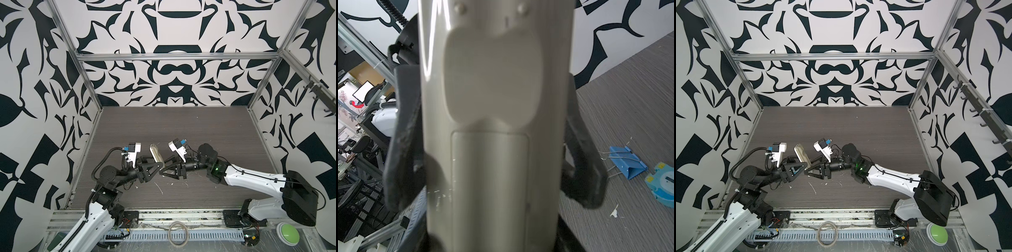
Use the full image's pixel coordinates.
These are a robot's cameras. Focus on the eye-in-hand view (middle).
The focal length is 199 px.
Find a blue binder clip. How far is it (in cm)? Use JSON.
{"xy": [627, 164], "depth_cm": 32.0}
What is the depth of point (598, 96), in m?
0.49
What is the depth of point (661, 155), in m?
0.31
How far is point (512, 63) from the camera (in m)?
0.06
